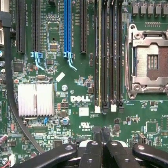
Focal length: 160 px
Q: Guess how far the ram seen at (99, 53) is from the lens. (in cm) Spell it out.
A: twenty-one centimetres
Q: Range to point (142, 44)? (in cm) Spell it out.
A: twenty centimetres
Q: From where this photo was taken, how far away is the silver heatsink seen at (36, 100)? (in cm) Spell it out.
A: twenty-one centimetres
